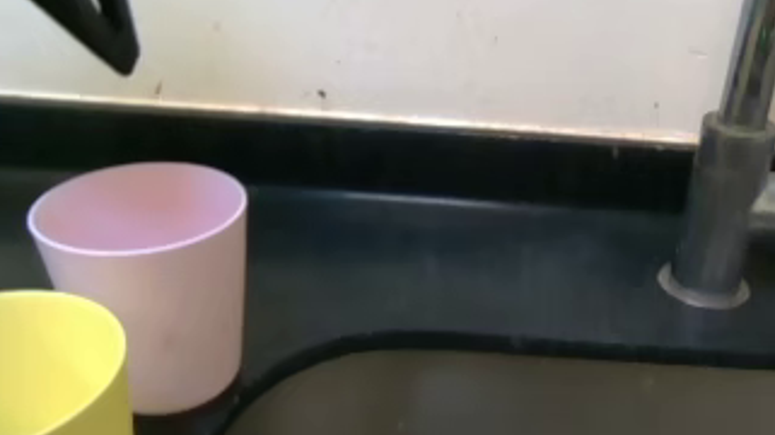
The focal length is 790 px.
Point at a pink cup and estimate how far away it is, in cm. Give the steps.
Position in the image: (138, 225)
Opposite edges: (137, 165), (137, 412)
Size in the image = 412 − 165 = 247 px
Physical size ≈ 9.7 cm
Distance = focal length × physical size / size in the image = 790 × 9.7 / 247 = 31.0 cm
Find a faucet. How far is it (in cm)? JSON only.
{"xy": [744, 199], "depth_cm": 38.8}
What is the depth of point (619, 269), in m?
0.431
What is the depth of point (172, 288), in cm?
28.0
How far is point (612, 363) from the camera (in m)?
0.379
